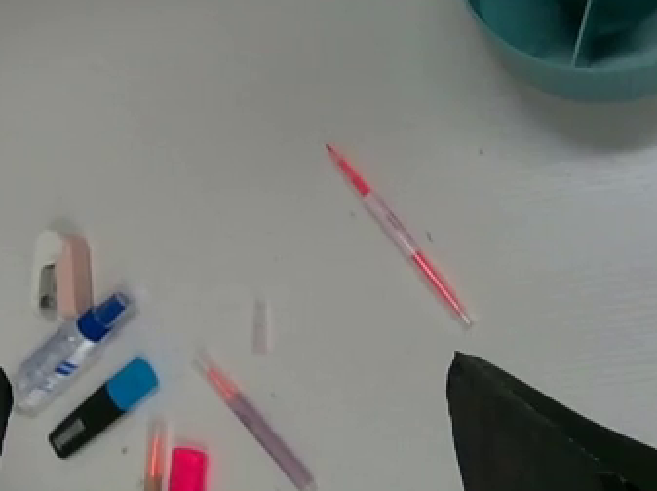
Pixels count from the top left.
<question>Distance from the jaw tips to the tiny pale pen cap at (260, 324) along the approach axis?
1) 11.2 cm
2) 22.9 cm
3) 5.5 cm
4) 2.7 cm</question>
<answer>2</answer>
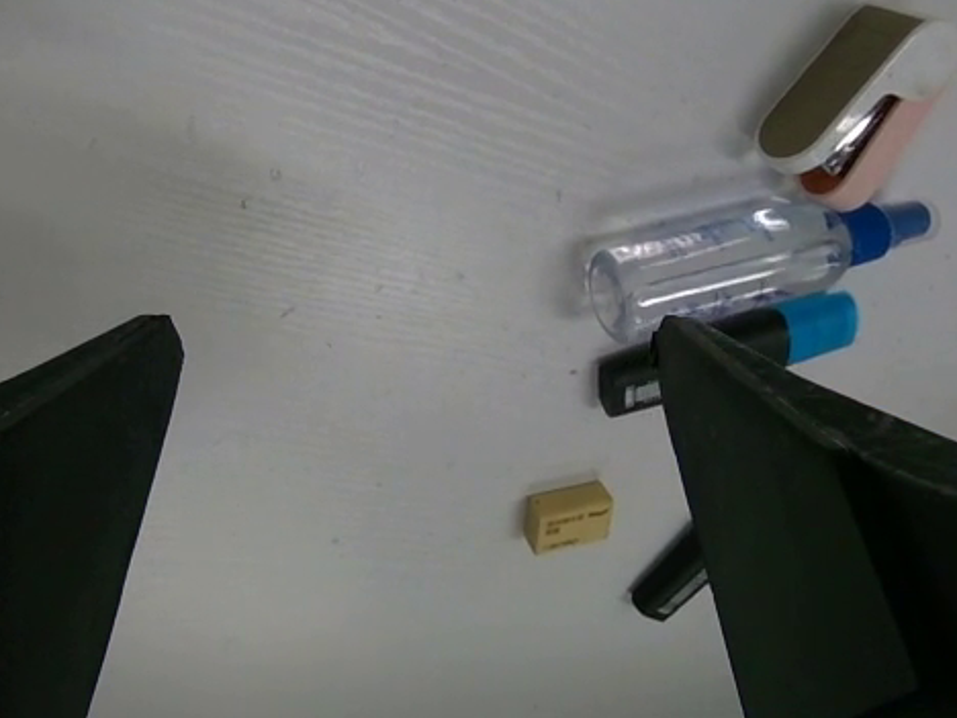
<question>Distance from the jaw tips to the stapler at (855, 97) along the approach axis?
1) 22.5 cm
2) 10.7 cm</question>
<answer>2</answer>
